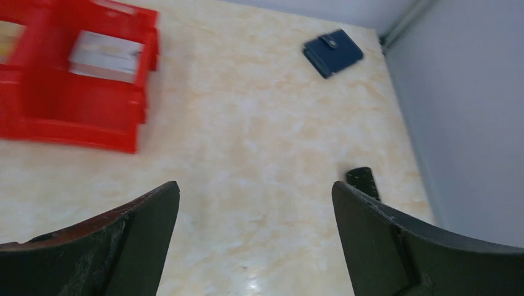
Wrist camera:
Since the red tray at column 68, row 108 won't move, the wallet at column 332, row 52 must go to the left in the image to meet it.
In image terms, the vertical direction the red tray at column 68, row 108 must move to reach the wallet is up.
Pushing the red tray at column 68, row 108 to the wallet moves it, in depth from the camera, farther
